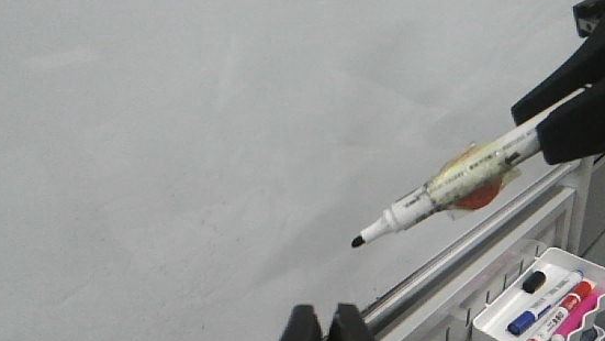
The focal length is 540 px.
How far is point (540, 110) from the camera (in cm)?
25.2
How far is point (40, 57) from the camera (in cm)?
19.9
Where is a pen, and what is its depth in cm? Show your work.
Position in the image: (483, 164)
Opposite edges: (360, 233), (536, 135)
Apparent size = sqrt((536 - 360)**2 + (233 - 135)**2) = 201 px
Physical size ~ 9.1 cm
Depth = focal length * physical size / apparent size = 540 * 9.1 / 201 = 24.4 cm
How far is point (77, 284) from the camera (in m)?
0.23
